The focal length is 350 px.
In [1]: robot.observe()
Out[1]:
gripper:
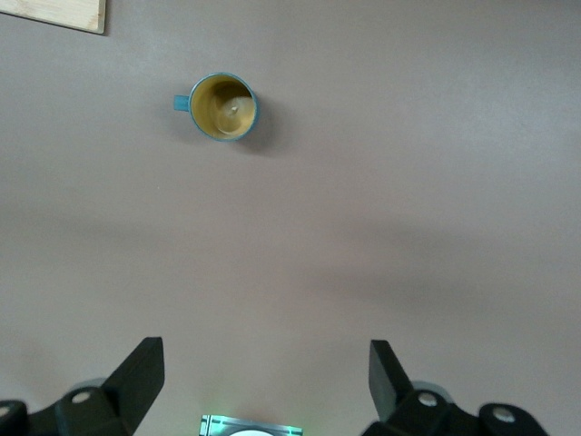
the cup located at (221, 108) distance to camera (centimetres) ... 52
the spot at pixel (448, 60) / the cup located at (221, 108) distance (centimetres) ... 34
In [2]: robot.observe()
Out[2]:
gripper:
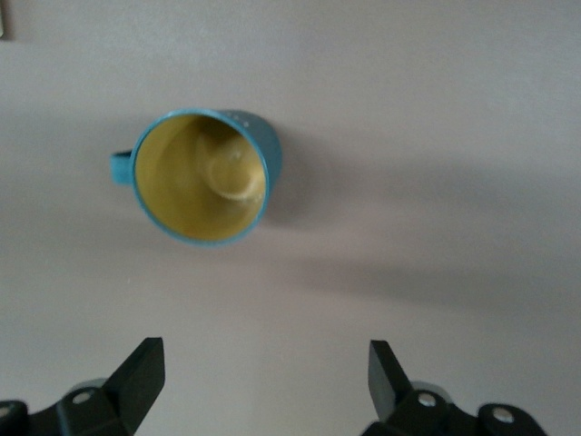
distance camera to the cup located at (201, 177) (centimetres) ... 30
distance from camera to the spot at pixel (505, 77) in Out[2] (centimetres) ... 26
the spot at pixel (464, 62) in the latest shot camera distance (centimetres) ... 26
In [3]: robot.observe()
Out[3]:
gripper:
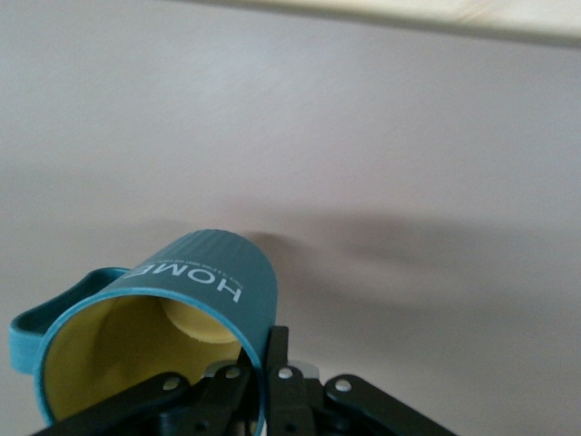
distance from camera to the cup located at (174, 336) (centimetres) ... 20
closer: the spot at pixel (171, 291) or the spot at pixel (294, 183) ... spot at pixel (171, 291)
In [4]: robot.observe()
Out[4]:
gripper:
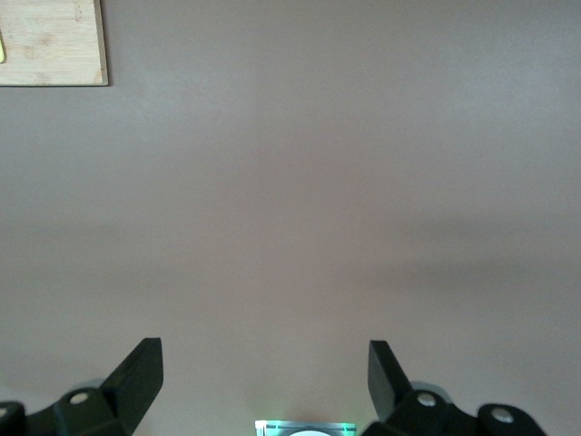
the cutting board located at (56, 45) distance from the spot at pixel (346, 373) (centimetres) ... 73
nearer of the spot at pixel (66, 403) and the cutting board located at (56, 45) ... spot at pixel (66, 403)
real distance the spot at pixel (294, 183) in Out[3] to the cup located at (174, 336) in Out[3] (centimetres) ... 13
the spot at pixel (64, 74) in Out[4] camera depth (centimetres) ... 54
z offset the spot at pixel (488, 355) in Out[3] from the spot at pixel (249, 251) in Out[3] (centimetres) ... 9
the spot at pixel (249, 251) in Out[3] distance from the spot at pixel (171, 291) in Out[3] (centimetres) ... 6
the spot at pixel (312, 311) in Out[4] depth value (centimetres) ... 63
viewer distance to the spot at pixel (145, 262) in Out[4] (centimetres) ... 62
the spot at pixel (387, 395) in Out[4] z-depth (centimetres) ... 12
